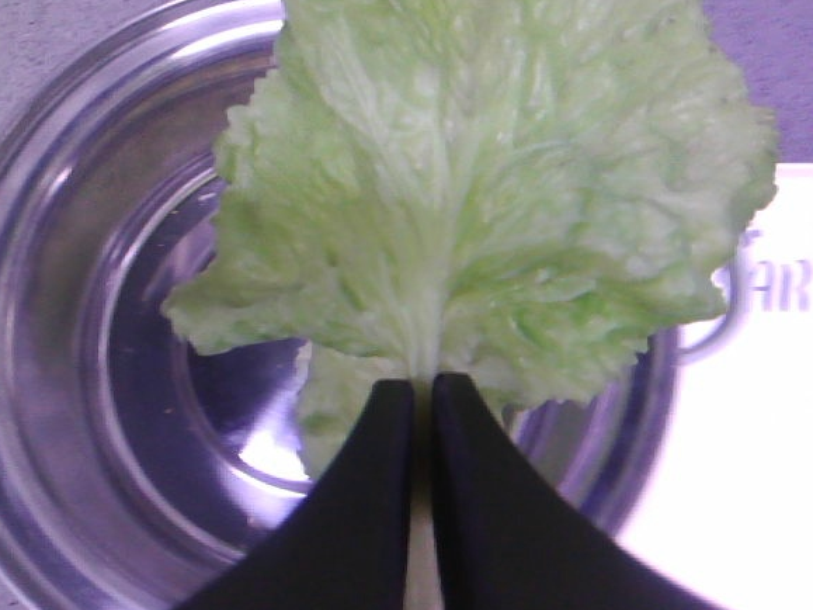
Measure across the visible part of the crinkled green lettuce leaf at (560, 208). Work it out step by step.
Real size ≈ 10.9 cm
Edges: (218, 208), (761, 208)
Size in pixels = 761 − 218 = 543 px
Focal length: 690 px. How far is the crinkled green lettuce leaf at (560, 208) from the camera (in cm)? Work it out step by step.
Distance = focal length × real size / size in pixels = 690 × 10.9 / 543 = 13.9 cm
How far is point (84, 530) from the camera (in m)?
0.211
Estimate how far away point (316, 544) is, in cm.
7.0
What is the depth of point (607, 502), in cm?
20.9
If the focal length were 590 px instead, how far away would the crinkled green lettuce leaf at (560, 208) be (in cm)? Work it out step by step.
Distance = focal length × real size / size in pixels = 590 × 10.9 / 543 = 11.8 cm
